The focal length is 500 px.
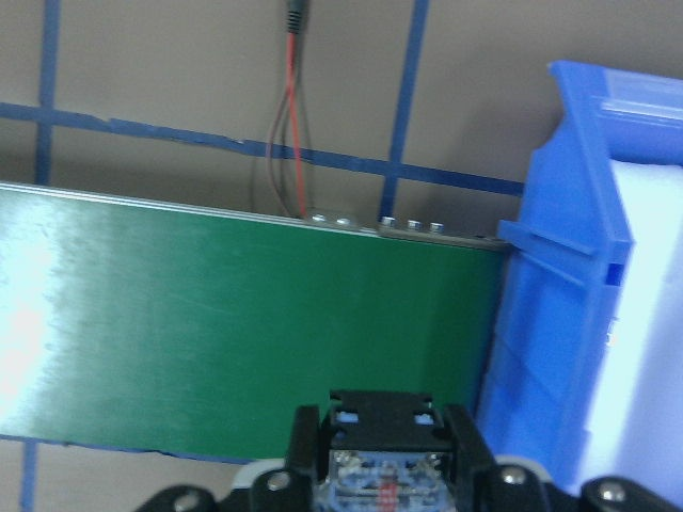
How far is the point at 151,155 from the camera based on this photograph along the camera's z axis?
1.113 ft

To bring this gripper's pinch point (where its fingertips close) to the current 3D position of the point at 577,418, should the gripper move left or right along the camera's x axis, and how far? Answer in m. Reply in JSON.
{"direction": "right", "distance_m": 0.103}

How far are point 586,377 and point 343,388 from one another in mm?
137

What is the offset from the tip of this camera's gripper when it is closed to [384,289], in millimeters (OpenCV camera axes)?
(13, -38, 134)

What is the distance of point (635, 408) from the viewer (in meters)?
0.367

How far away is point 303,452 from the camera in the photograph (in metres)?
0.122

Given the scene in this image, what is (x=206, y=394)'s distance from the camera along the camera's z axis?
30.1 cm

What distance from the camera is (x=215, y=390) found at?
30.1 centimetres

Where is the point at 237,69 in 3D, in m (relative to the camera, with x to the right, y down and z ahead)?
(-0.071, -0.124, 0.331)

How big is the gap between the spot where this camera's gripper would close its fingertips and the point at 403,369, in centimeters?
14.7

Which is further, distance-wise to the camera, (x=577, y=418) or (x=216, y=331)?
(x=216, y=331)

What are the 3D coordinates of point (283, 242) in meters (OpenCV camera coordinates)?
(-0.035, -0.008, 0.286)

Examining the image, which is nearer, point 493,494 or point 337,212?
point 493,494

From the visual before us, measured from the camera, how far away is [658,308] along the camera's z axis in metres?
0.353

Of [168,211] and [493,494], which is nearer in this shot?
[493,494]

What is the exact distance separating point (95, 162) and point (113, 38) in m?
0.082

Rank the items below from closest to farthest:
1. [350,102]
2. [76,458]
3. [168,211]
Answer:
[168,211] → [350,102] → [76,458]

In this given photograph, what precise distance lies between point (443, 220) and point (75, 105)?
0.264 meters

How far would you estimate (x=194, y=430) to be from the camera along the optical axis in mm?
304

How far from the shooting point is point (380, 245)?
0.946ft

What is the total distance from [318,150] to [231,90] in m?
0.071

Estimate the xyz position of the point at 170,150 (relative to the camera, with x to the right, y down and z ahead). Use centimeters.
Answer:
(-11.9, -7.2, 33.9)

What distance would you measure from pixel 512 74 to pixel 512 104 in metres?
0.020

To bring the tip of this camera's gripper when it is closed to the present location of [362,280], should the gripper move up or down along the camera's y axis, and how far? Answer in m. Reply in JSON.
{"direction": "up", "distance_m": 0.044}

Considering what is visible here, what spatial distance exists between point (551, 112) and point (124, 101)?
0.959 ft

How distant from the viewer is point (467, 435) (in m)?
0.127

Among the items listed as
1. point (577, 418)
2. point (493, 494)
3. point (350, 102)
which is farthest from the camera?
point (350, 102)
